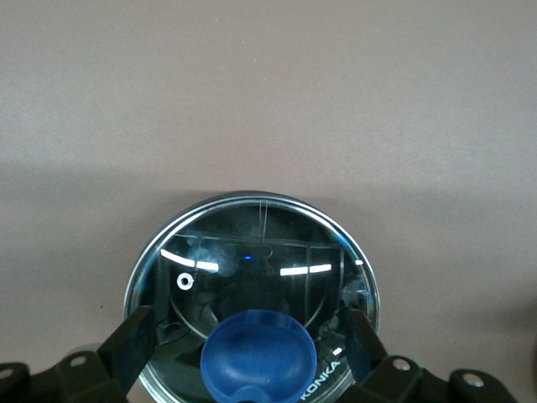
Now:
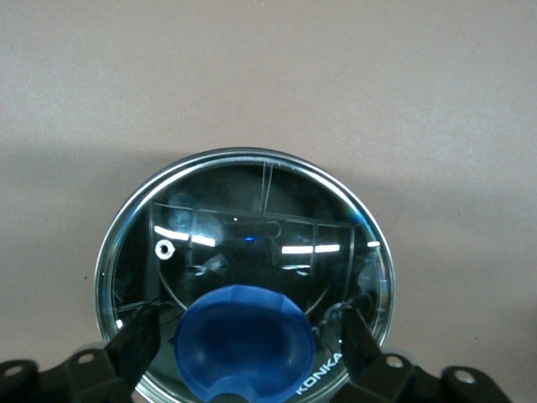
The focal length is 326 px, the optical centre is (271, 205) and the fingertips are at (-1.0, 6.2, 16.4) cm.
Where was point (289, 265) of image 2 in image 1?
[288, 285]
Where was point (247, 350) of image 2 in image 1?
[260, 363]
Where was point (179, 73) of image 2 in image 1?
[184, 121]
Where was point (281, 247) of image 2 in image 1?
[279, 269]
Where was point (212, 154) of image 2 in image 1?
[219, 199]
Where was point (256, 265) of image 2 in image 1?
[258, 286]
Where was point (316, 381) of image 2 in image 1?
[317, 387]
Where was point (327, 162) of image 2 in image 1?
[316, 193]
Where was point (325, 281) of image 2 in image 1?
[320, 298]
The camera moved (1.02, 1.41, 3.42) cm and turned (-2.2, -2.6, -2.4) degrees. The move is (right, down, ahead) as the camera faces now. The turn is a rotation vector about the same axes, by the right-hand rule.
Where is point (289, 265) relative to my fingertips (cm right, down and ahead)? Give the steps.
Match in image 1: (288, 285)
Lens distortion: small
Corrected for the turn = (288, 285) rotated by (2.2, 2.6, 2.4) degrees = (300, 273)
Parallax in x = 300 - 289 = 11 px
Pixels from centre = 300 - 271 = 29 px
Depth = (focal length * move right - pixels from centre * move ahead) / parallax = (326 * 1.02 - 29 * 3.42) / 11 = (332.52 - 99.18) / 11 = 233.34 / 11 = 21.2 cm
Right of the camera = (x - centre x) * depth / focal length = (289 - 271) * 21.2 / 326 = 1.2 cm
Down from the camera = (y - centre y) * depth / focal length = (265 - 205) * 21.2 / 326 = 3.9 cm
From the fingertips = (right, down, depth) - fingertips = (1.2, 3.9, 21.2) - (-1.0, 6.2, 16.4) = (2.2, -2.3, 4.8) cm
Between the fingers? no
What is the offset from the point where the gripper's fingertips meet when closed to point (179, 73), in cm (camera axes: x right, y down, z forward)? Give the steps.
Match in image 1: (184, 121)
Lens distortion: small
Corrected for the turn = (184, 121) rotated by (2.2, 2.6, 2.4) degrees = (203, 105)
Parallax in y = 105 - 73 = 32 px
Pixels from centre = 105 - 205 = -100 px
Depth = (focal length * move down - pixels from centre * move ahead) / parallax = (326 * 1.41 - (-100) * 3.42) / 32 = (459.66 - (-342)) / 32 = 801.66 / 32 = 25.1 cm
Right of the camera = (x - centre x) * depth / focal length = (179 - 271) * 25.1 / 326 = -7.1 cm
Down from the camera = (y - centre y) * depth / focal length = (73 - 205) * 25.1 / 326 = -10.2 cm
From the fingertips = (right, down, depth) - fingertips = (-7.1, -10.2, 25.1) - (-1.0, 6.2, 16.4) = (-6.1, -16.4, 8.7) cm
Between the fingers? no
